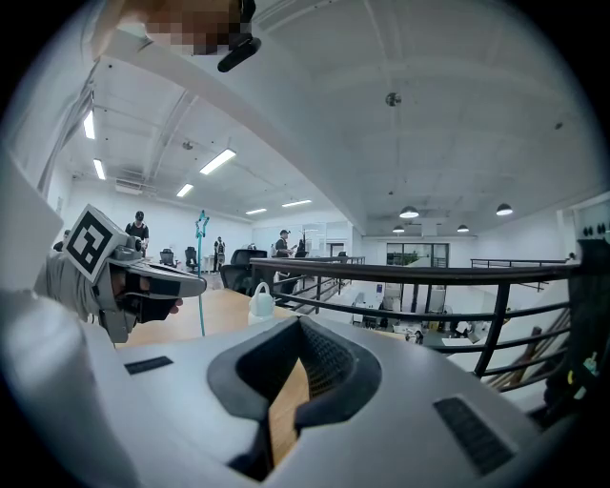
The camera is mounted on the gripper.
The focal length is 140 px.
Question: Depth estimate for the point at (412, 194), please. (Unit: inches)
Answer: 167.1 inches.

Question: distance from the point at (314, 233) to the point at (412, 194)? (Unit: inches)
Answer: 151.9 inches.

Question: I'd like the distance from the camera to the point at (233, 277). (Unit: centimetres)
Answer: 121.7 centimetres.

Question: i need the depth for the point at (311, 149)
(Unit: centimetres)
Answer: 162.3 centimetres.

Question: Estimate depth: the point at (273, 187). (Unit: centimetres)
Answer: 488.1 centimetres.

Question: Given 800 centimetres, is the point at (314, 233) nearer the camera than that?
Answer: Yes.

